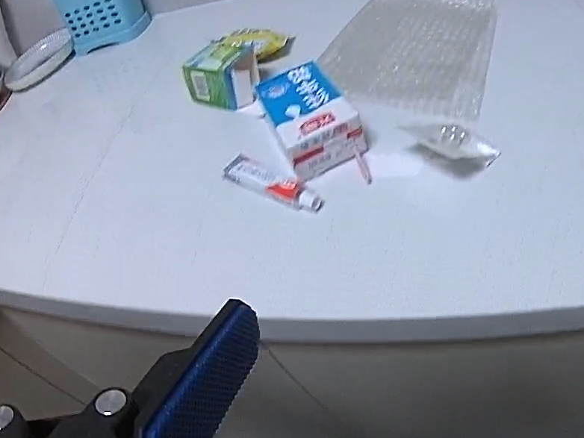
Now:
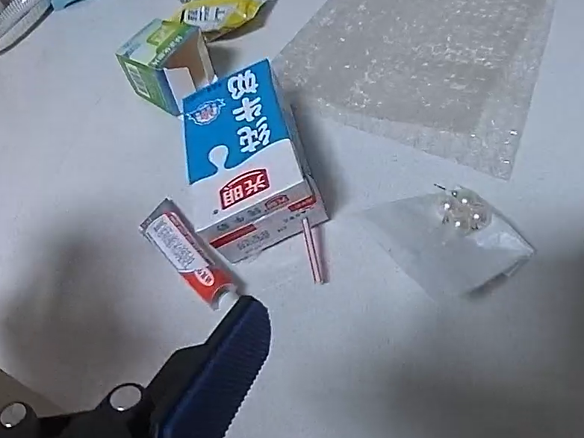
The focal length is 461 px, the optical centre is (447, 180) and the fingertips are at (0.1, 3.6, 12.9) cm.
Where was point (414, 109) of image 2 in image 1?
[410, 90]
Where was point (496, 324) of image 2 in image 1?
[483, 189]
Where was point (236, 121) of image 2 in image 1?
[300, 94]
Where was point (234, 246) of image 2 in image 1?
[307, 165]
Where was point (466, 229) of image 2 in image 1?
[456, 142]
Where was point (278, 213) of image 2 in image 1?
[339, 139]
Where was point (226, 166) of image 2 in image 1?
[300, 115]
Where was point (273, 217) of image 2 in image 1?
[336, 142]
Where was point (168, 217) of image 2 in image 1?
[246, 162]
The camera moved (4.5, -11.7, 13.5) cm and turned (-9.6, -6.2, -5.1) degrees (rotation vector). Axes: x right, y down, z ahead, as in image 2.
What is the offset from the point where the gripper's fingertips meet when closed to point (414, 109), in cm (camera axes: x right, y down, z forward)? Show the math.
In image 1: (410, 90)
Lens distortion: small
Corrected for the turn = (410, 90) rotated by (9.6, 6.2, 5.1) degrees = (472, 6)
Shift in y = 6 - 109 = -103 px
Pixels from centre = 6 - 180 = -174 px
Depth = (focal length * move down - pixels from centre * move ahead) / shift = (461 * (-11.7) - (-174) * 13.5) / (-103) = (-5393.7 - (-2349)) / (-103) = -3044.7 / (-103) = 29.6 cm
Right of the camera = (x - centre x) * depth / focal length = (414 - 447) * 29.6 / 461 = -2.1 cm
Down from the camera = (y - centre y) * depth / focal length = (109 - 180) * 29.6 / 461 = -4.6 cm
From the fingertips = (right, down, depth) - fingertips = (-2.1, -4.6, 29.6) - (0.1, 3.6, 12.9) = (-2.2, -8.2, 16.7) cm
Is that point where the fingertips would close? no
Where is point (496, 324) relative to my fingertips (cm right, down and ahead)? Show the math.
In image 1: (483, 189)
Lens distortion: small
Corrected for the turn = (483, 189) rotated by (9.6, 6.2, 5.1) degrees = (537, 116)
Shift in y = 116 - 324 = -208 px
Pixels from centre = 116 - 180 = -64 px
Depth = (focal length * move down - pixels from centre * move ahead) / shift = (461 * (-11.7) - (-64) * 13.5) / (-208) = (-5393.7 - (-864)) / (-208) = -4529.7 / (-208) = 21.8 cm
Right of the camera ~ 2.4 cm
Down from the camera ~ 7.1 cm
From the fingertips = (right, down, depth) - fingertips = (2.4, 7.1, 21.8) - (0.1, 3.6, 12.9) = (2.3, 3.5, 8.9) cm
Is that point where the fingertips would close? no
